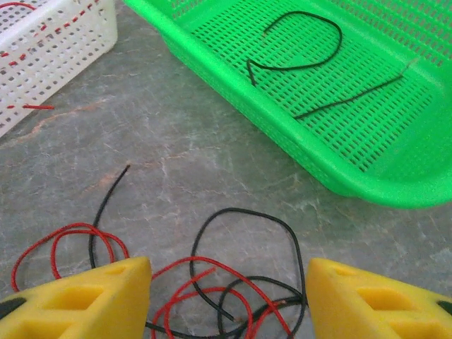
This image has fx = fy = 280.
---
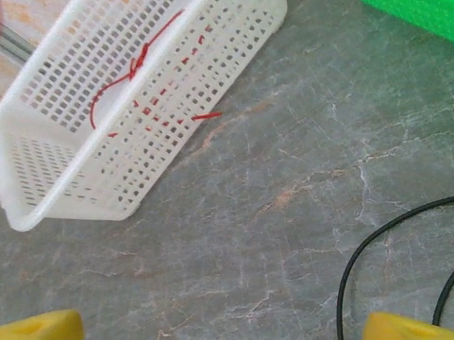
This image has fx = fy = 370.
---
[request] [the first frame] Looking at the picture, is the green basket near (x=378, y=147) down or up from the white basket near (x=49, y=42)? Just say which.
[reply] Down
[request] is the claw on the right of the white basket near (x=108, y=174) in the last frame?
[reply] Yes
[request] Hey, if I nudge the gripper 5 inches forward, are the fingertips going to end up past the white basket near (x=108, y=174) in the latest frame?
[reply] No
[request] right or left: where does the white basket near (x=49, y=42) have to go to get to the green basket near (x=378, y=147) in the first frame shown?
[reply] Right
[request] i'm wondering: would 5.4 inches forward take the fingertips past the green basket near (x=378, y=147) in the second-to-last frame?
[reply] No
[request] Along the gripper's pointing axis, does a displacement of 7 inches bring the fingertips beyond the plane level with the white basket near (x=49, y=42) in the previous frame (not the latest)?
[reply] No
